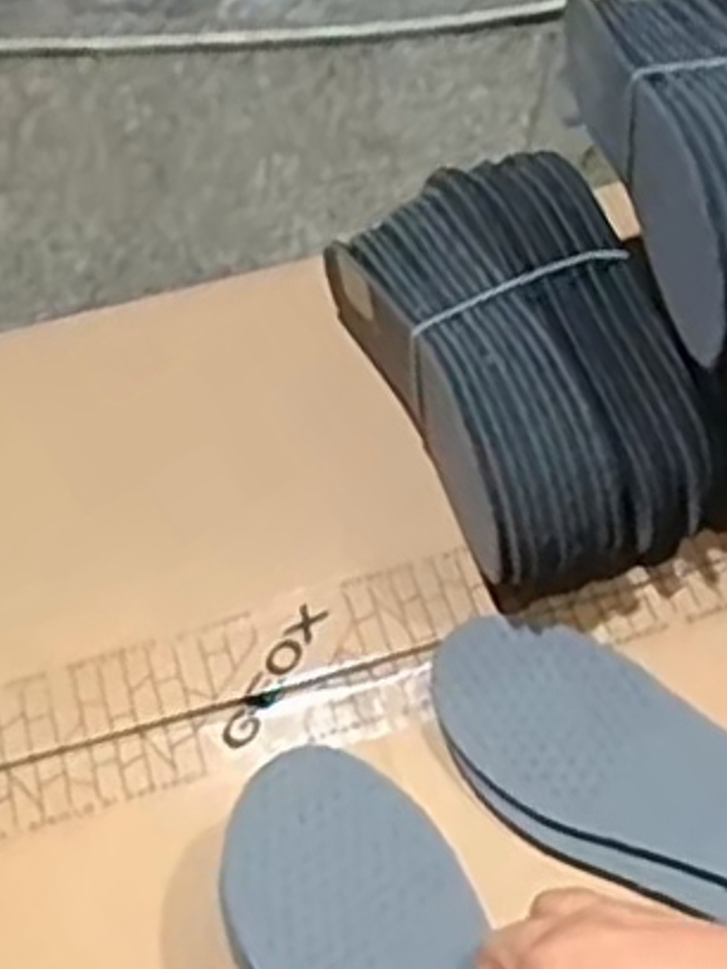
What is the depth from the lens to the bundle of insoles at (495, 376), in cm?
56.8
